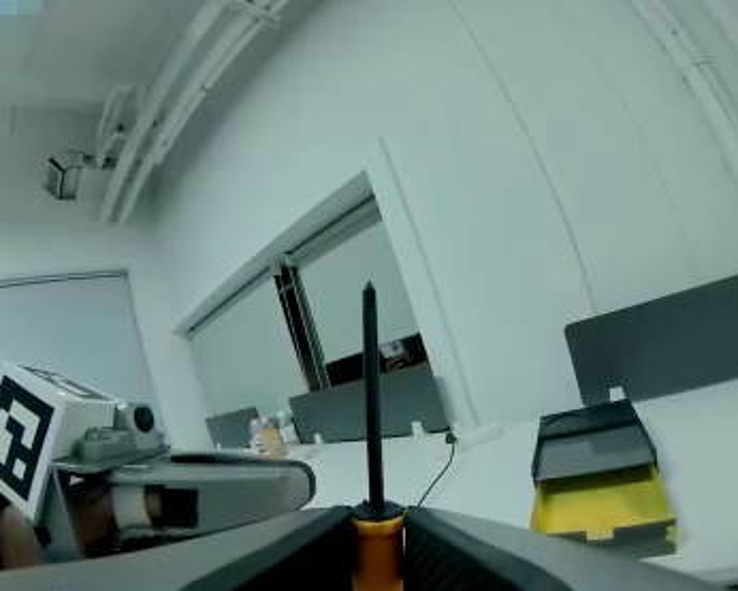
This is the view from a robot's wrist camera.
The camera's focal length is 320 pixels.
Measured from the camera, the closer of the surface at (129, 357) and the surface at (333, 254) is the surface at (333, 254).
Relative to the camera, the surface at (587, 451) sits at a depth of 0.5 metres.
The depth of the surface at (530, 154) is 0.9 metres.
